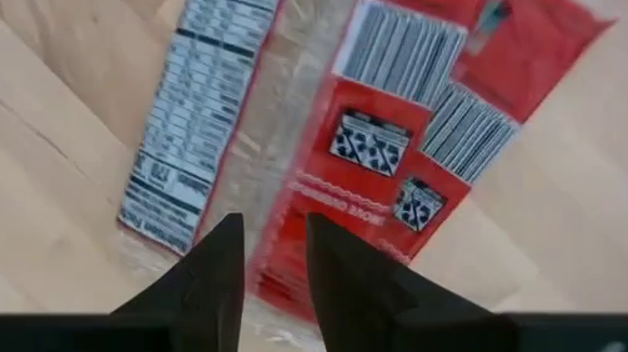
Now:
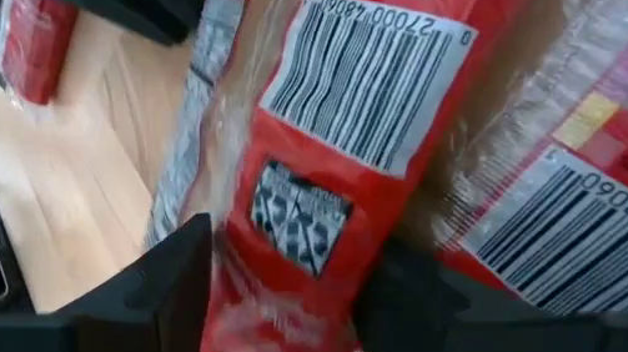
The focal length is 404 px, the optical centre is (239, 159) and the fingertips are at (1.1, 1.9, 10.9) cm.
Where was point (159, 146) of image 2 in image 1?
[74, 31]
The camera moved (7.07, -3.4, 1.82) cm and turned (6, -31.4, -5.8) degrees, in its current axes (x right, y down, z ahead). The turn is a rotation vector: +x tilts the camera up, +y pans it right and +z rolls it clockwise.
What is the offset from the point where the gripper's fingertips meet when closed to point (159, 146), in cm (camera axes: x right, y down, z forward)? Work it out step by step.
Match in image 1: (74, 31)
Lens distortion: small
Without the rotation = (74, 31) rotated by (-6, 31.4, 5.8) degrees = (316, 79)
Disparity in x = 316 - 159 = 157 px
Pixels from centre = 316 - 239 = 77 px
Depth = (focal length * move right - pixels from centre * move ahead) / disparity = (404 * 7.07 - 77 * 1.82) / 157 = (2856.28 - 140.14) / 157 = 2716.14 / 157 = 17.3 cm
Right of the camera = (x - centre x) * depth / focal length = (159 - 239) * 17.3 / 404 = -3.4 cm
Down from the camera = (y - centre y) * depth / focal length = (146 - 159) * 17.3 / 404 = -0.6 cm
Offset = (right, down, depth) - fingertips = (-3.4, -0.6, 17.3) - (1.1, 1.9, 10.9) = (-4.5, -2.5, 6.4) cm
Would the fingertips close on that exact spot? no
